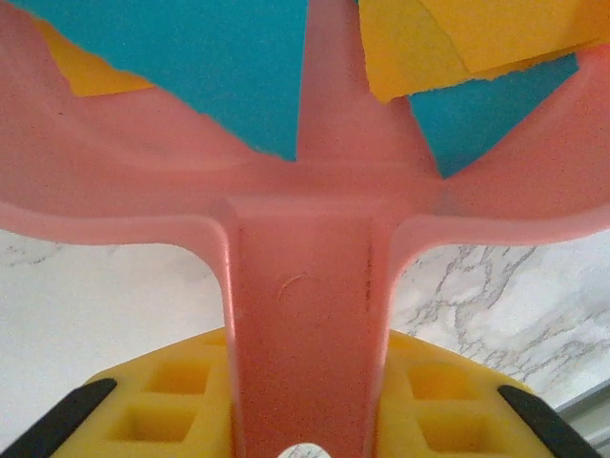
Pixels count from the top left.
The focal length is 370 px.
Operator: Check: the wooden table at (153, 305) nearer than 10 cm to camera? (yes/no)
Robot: no wooden table in view
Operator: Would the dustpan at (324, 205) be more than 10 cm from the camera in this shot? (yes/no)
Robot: no
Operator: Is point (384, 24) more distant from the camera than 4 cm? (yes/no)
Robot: yes
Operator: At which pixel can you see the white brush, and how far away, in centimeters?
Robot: not in the image
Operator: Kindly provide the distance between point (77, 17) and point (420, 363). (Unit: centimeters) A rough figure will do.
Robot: 9 cm
